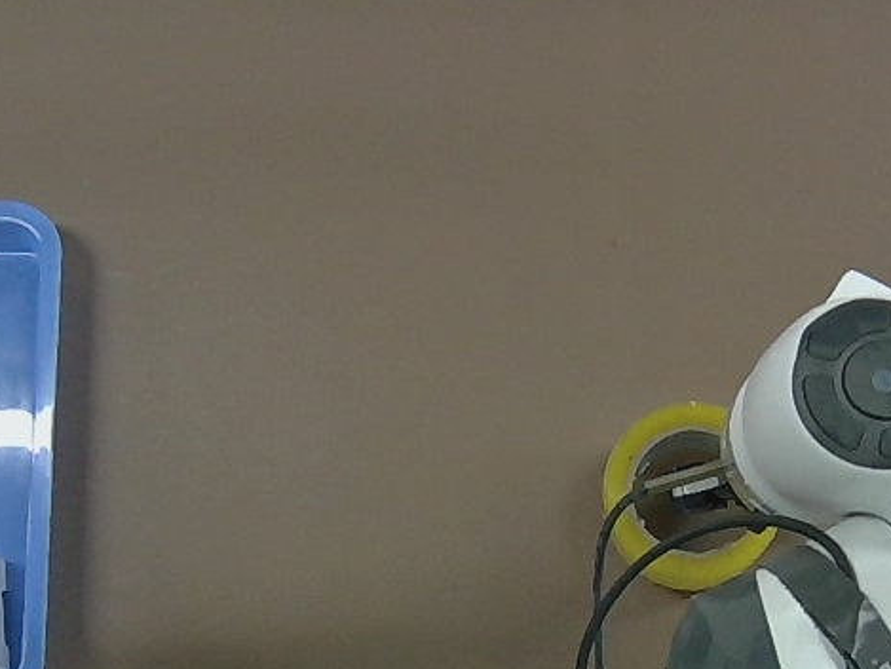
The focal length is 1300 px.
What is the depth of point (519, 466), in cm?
86.1
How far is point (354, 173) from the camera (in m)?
0.885
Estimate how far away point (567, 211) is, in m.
0.880
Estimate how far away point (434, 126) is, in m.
0.886
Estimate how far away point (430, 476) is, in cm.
85.9
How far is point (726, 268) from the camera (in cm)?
87.8
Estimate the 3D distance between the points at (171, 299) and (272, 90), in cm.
15.9
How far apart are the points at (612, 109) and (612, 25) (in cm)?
6.0
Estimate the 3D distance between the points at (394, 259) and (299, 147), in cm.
10.2
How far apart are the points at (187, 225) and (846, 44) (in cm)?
46.6
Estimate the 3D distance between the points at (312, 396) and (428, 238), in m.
0.132
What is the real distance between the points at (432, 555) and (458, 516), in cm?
3.1
